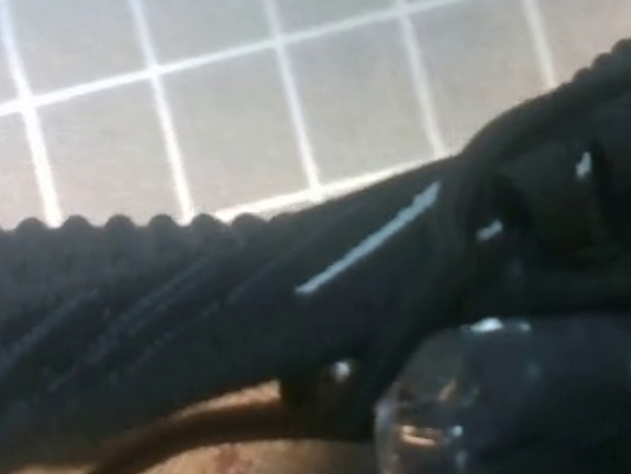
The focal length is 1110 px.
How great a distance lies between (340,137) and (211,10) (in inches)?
2.20

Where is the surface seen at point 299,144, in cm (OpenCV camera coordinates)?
(-0.5, -2.8, 33.6)

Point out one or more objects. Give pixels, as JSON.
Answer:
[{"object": "shoe", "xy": [52, 288]}]

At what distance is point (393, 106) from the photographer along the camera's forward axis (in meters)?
0.34

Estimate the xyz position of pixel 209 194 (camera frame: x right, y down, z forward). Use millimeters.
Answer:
(-32, -13, 336)

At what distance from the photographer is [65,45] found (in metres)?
0.34

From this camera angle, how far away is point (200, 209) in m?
0.34

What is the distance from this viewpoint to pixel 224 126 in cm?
33.7

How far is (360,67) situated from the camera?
337mm

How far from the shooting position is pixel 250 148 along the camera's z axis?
0.34 metres

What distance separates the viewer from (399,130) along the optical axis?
0.34 metres

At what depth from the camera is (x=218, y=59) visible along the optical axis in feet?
1.11

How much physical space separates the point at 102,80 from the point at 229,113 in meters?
0.04
